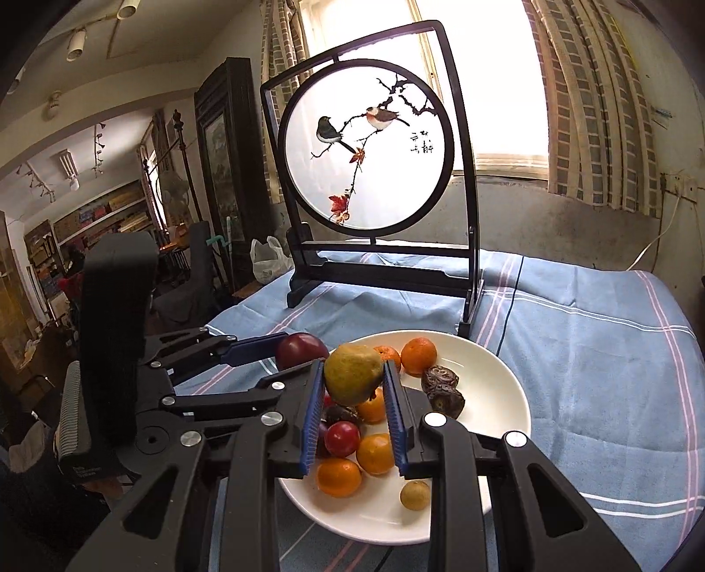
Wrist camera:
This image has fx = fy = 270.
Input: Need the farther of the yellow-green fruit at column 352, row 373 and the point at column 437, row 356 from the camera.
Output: The point at column 437, row 356.
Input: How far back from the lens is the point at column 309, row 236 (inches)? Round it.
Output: 22 inches.
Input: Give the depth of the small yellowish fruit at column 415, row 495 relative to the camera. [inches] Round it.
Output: 7 inches.
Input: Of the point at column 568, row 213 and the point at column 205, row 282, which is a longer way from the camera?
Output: The point at column 205, row 282.
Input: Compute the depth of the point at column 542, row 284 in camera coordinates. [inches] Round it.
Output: 16 inches.
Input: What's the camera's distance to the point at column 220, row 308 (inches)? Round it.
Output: 74 inches.
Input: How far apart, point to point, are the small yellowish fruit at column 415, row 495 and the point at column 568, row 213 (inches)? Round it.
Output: 40 inches.
